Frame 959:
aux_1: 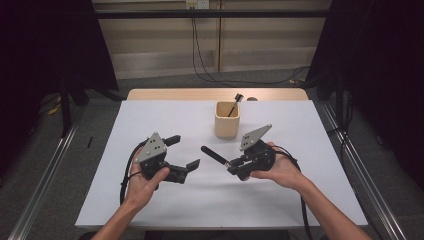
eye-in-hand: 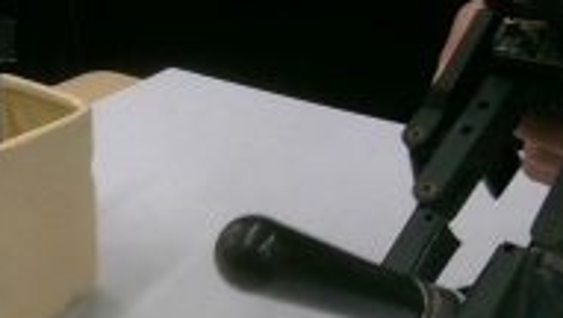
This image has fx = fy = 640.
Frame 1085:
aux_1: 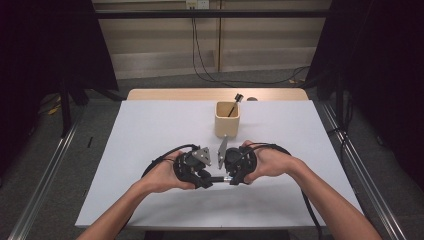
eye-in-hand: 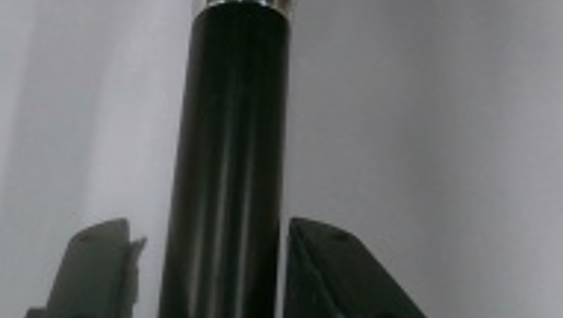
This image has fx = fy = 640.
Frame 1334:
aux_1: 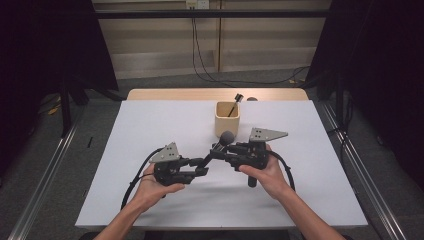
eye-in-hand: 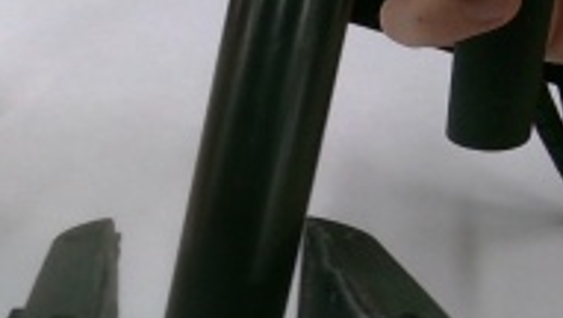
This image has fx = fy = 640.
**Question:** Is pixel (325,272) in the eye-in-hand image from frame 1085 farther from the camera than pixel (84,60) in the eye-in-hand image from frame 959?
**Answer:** No.

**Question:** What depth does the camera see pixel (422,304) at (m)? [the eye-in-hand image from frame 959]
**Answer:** Approx. 0.184 meters.

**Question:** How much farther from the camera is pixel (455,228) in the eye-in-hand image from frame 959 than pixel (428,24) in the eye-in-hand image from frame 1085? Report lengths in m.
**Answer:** 0.252 meters.

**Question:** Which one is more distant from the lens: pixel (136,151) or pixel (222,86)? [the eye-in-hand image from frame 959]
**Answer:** Pixel (222,86).

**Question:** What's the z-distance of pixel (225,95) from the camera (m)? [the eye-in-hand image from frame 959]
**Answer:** Approx. 0.630 meters.

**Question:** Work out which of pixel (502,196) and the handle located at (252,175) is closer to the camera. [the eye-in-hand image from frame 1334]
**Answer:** The handle located at (252,175).

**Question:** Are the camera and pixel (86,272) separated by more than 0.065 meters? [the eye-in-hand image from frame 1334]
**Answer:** Yes.

